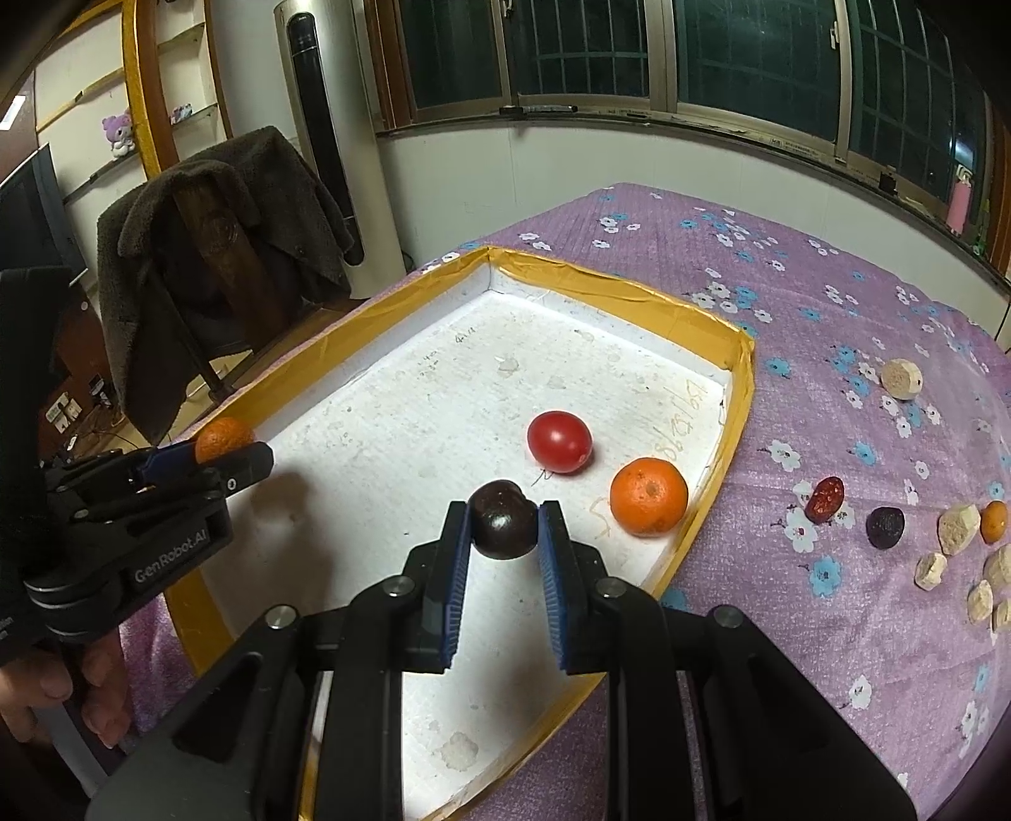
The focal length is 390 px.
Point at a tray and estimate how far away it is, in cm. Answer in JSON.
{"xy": [412, 403], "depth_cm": 23.1}
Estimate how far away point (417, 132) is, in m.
1.39
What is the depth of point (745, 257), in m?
0.35
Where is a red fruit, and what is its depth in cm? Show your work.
Position in the image: (560, 440)
Opposite edges: (536, 417), (583, 464)
Span in the image = sqrt((583 - 536)^2 + (464 - 417)^2) = 66 px
Physical span ≈ 3.1 cm
Distance = focal length * physical span / span in the image = 390 * 3.1 / 66 = 18.3 cm
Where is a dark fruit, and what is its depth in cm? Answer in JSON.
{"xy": [503, 517], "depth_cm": 11.1}
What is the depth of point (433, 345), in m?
0.27
